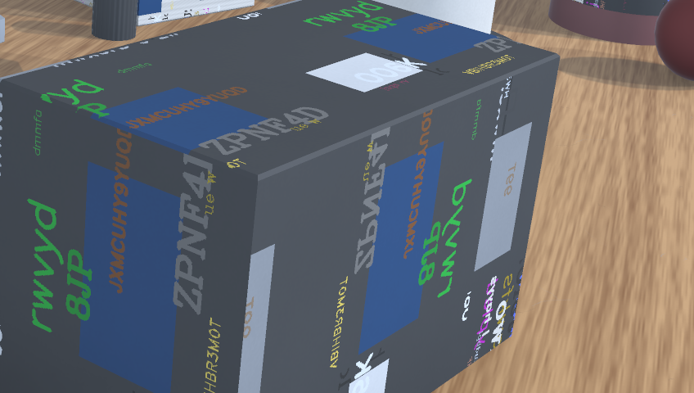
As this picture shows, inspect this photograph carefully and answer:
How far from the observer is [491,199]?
36.9cm

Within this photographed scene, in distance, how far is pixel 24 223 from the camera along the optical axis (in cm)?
31.9

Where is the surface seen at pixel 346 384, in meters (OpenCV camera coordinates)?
(0.000, 0.043, 0.334)

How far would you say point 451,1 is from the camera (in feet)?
1.661

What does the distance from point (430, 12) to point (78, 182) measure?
225 millimetres

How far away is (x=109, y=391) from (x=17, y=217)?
4.3 centimetres

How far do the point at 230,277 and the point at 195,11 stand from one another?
394mm

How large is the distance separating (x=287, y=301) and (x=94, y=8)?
13.71 inches

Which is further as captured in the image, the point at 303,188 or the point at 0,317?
the point at 0,317

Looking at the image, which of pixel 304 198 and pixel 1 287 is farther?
pixel 1 287

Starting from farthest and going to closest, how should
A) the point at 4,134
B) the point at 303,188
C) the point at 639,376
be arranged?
the point at 639,376, the point at 4,134, the point at 303,188

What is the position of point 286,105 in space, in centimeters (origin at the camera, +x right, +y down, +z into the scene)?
(-1.3, -2.0, 31.7)

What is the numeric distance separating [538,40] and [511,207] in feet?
1.070

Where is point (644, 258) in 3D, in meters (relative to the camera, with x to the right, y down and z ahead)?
(0.096, 0.020, 0.471)

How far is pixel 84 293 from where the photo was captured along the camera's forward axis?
0.313m

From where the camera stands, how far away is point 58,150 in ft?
1.005

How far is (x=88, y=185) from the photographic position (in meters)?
0.304

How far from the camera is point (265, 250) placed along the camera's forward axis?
0.287 m

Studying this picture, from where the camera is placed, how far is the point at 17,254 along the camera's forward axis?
12.70 inches

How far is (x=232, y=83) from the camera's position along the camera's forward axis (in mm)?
326

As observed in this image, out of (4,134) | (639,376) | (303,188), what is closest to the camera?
(303,188)

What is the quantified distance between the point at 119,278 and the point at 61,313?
0.071 feet
